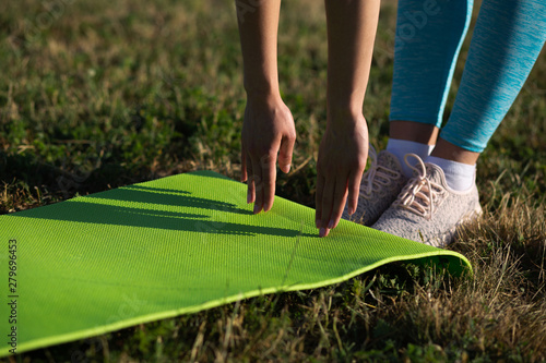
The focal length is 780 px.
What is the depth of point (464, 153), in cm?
120.4
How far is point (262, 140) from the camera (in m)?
1.018
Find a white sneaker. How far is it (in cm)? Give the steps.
Position in the image: (429, 207)
Opposite edges: (372, 226), (477, 194)
Span in pixels = √((477 - 372)² + (226 - 194)²) = 110 px
Actual span ≈ 17.0 cm
Depth = focal length · actual span / span in pixels = 780 · 17.0 / 110 = 120.5 cm
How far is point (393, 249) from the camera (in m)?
1.064
